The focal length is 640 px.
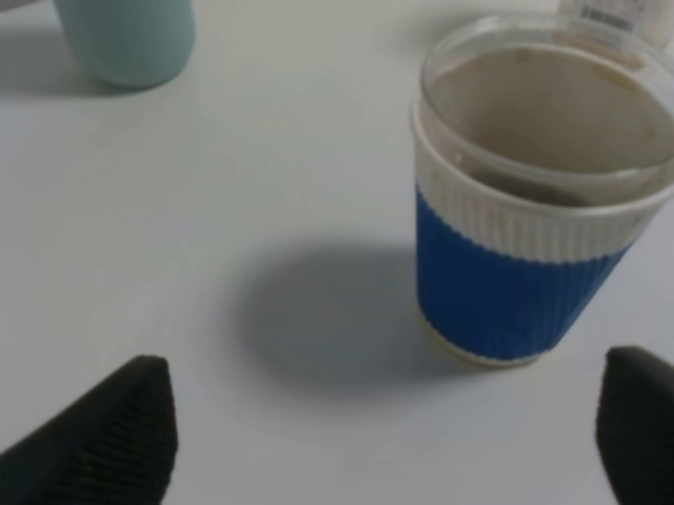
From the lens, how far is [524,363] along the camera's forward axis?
235 mm

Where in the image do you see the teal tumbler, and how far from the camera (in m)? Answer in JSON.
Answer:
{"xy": [126, 37], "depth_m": 0.327}

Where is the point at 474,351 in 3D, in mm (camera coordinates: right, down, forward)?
(47, 34, 228)

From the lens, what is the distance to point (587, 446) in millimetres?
216

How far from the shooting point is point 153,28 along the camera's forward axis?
1.087ft

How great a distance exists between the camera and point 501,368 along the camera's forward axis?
23.6 centimetres

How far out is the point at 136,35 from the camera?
1.077 ft

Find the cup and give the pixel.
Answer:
[507,283]

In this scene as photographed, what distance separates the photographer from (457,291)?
0.21m

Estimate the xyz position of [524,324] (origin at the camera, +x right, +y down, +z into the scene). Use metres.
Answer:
(0.059, 0.022, 0.207)

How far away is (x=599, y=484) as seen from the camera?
20.7 cm

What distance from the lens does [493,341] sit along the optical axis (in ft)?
0.71
